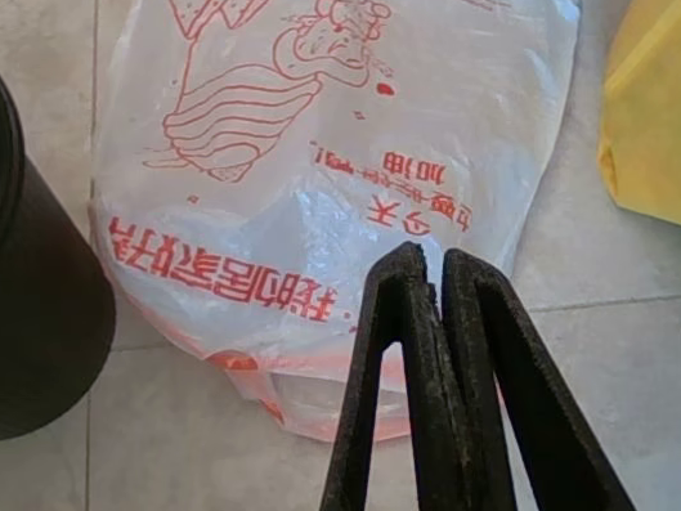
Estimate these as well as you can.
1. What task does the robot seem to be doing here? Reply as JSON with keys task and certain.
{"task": "possibly reaching for the white plastic bag on the floor", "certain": false}
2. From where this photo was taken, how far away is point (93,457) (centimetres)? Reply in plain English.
Roughly 64.2 cm.
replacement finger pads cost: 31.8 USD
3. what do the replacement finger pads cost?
31.8 USD
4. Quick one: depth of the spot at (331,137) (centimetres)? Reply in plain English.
Somewhere near 60.2 cm.
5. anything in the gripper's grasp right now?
Nothing visible, jaws look closed and empty
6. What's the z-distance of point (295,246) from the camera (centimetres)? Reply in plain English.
About 57.1 cm from the camera.
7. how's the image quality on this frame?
It's a bit soft and grainy, but bright enough to make out the main items.
